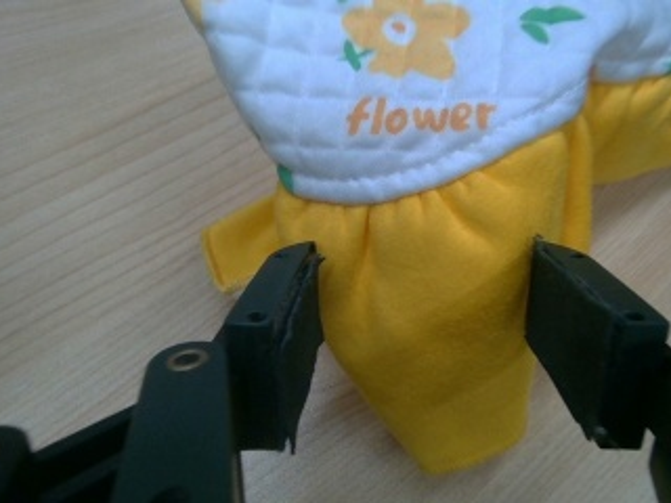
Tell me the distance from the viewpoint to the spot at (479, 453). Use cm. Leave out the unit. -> 11.0
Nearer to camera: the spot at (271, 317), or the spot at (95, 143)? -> spot at (271, 317)
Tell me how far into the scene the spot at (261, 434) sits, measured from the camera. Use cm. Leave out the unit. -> 7.6
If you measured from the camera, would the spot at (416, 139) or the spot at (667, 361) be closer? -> spot at (667, 361)
